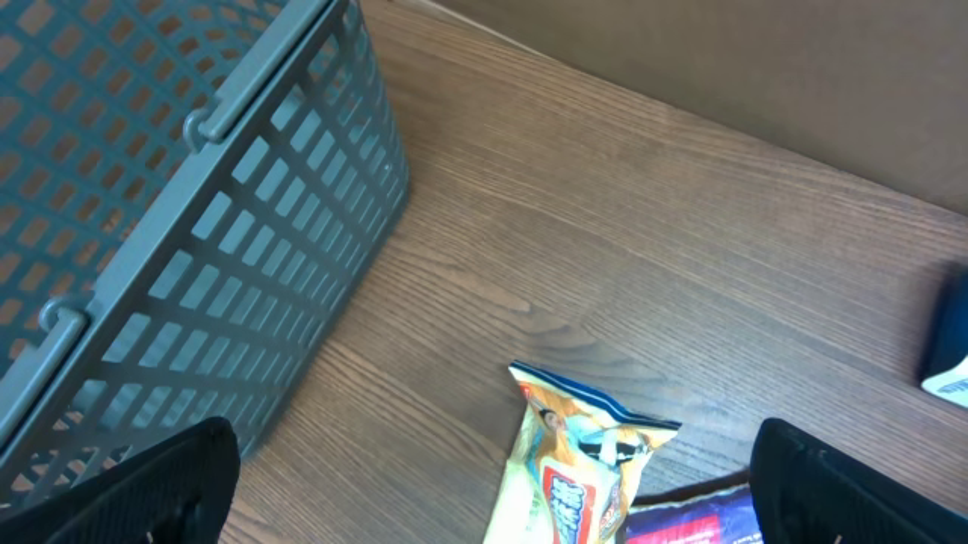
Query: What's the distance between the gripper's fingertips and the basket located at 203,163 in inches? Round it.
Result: 8 inches
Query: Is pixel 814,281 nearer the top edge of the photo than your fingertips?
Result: yes
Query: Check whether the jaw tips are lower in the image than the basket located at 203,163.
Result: yes
